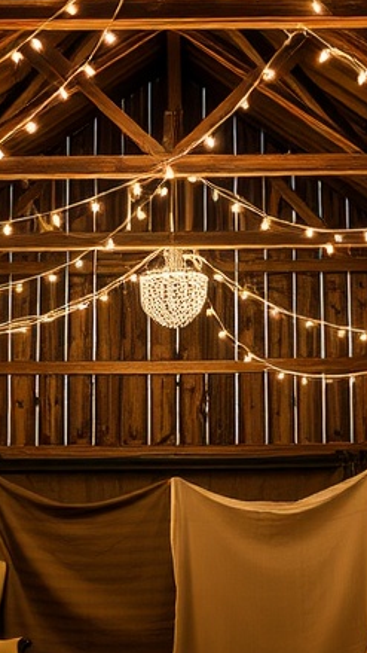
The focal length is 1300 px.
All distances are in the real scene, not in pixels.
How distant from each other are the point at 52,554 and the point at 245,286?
261 cm

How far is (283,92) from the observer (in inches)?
354

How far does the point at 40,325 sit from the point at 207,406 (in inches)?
57.6

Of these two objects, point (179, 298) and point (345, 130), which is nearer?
point (179, 298)

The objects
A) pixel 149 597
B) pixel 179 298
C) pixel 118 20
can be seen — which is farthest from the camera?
pixel 149 597

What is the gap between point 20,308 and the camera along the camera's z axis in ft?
33.7

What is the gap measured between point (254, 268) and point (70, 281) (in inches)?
57.4

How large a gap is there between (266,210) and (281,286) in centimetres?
63

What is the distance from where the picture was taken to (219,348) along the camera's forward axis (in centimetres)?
1021

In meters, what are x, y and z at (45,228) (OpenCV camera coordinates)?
(-1.10, -0.78, 10.34)

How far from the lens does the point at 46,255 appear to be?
406 inches

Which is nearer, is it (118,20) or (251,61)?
(118,20)

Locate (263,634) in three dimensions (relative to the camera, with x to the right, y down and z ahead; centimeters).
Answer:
(55, 212, 892)

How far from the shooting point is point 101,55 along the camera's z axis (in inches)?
349

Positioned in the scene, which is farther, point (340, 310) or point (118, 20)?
point (340, 310)

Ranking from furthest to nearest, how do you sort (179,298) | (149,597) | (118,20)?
(149,597) > (179,298) > (118,20)

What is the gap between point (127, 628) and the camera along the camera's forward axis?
368 inches

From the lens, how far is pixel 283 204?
10.4m

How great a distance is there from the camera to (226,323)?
10272 millimetres

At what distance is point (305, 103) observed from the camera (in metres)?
8.71

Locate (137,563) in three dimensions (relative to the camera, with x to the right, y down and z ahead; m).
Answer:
(-0.33, 1.72, 9.41)

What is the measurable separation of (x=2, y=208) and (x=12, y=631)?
331cm

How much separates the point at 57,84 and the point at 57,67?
0.12 meters
